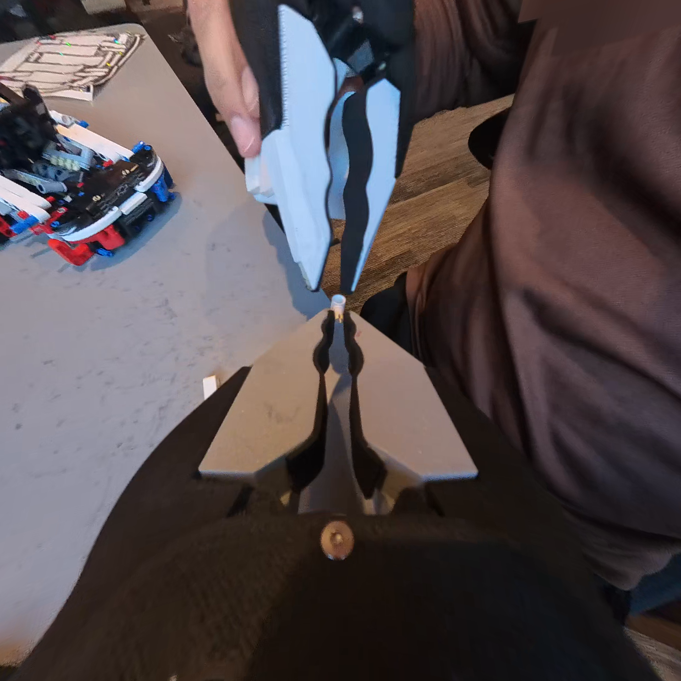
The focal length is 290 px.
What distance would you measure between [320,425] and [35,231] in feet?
0.988

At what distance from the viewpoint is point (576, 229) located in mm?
177

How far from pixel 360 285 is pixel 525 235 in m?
0.900

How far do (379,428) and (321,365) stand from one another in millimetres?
41

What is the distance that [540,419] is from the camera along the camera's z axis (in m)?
0.189

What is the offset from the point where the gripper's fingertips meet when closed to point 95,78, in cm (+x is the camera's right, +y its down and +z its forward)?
(-31.4, -32.2, 21.5)

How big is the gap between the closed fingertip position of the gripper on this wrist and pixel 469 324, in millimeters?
131

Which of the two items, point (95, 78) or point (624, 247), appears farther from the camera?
point (95, 78)

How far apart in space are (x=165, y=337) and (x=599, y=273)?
0.923 ft

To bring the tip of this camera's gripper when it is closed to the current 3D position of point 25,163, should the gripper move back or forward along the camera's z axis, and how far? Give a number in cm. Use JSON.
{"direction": "forward", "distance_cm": 8.0}

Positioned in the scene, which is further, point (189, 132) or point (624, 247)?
point (189, 132)

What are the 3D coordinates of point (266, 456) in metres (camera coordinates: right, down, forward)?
(-0.017, 0.027, 0.068)

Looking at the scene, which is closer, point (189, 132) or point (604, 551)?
point (604, 551)

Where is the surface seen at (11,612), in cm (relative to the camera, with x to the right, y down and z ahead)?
(-15.6, 12.9, 13.5)

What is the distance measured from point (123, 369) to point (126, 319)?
0.134ft

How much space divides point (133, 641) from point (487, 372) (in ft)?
0.747

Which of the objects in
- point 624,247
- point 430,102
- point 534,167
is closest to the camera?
point 624,247

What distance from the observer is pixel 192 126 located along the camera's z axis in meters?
0.327

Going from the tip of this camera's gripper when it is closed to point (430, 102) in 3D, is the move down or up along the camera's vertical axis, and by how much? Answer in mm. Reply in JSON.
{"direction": "up", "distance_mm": 241}

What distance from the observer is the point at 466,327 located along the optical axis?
0.767 ft

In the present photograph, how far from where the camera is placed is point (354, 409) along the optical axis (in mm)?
81

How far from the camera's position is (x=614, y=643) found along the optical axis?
4.2cm

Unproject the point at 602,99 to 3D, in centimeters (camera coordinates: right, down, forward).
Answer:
(14.6, -13.5, 16.0)

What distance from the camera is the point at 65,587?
5.52 inches

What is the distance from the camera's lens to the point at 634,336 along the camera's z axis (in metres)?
0.153

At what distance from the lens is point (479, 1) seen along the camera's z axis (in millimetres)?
257

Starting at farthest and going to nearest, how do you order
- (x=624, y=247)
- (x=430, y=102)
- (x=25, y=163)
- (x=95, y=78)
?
1. (x=95, y=78)
2. (x=430, y=102)
3. (x=25, y=163)
4. (x=624, y=247)
